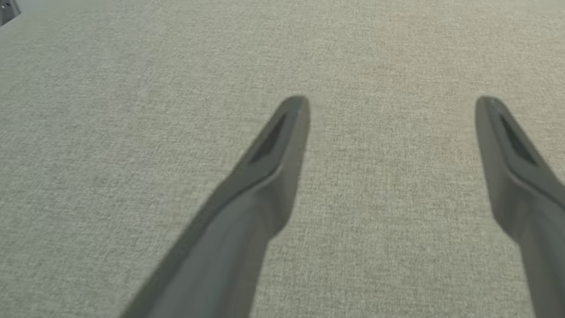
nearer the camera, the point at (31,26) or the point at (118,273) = point at (118,273)
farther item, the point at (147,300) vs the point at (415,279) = point at (415,279)
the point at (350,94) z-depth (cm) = 27.8
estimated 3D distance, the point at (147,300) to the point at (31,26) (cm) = 38.0
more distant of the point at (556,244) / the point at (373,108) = point at (373,108)
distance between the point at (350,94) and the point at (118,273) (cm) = 16.0
